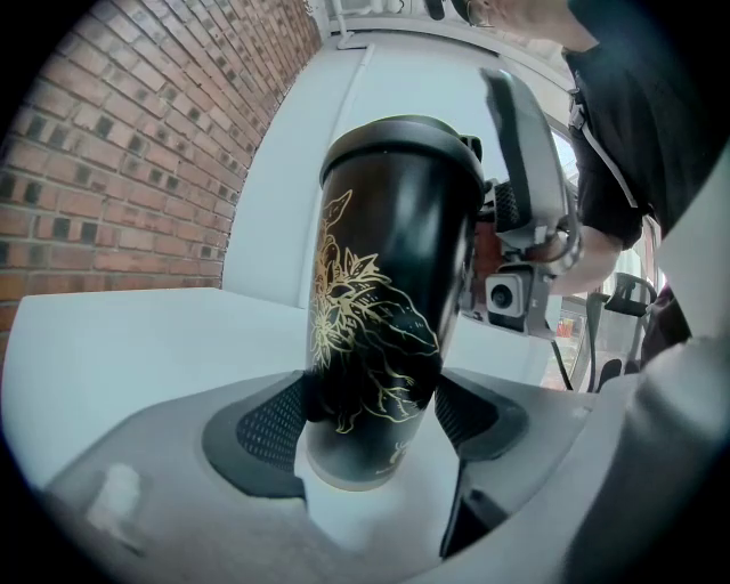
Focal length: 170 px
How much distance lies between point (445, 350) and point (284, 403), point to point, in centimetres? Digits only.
9.3

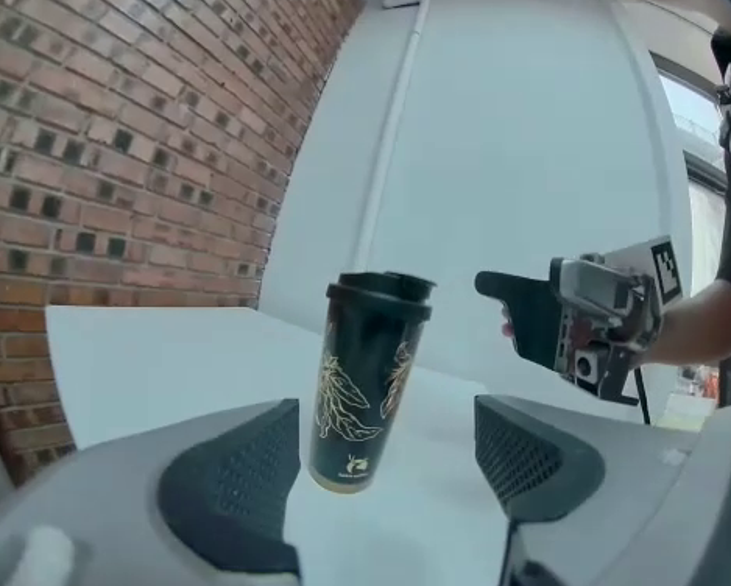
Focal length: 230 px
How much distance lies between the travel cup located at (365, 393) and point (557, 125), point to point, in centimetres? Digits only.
87.0

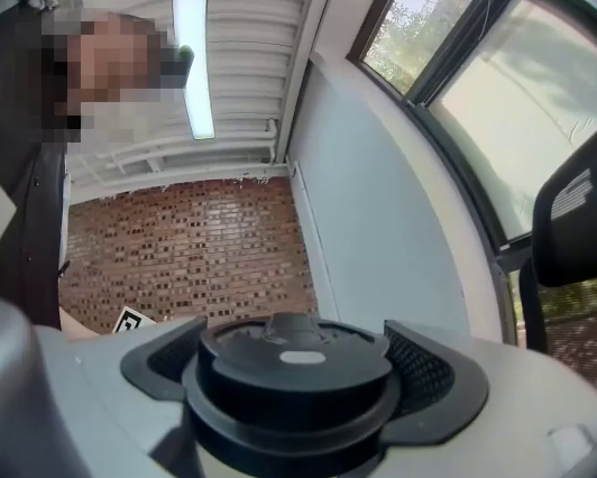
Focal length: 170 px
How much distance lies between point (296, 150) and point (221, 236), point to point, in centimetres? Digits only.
117.9

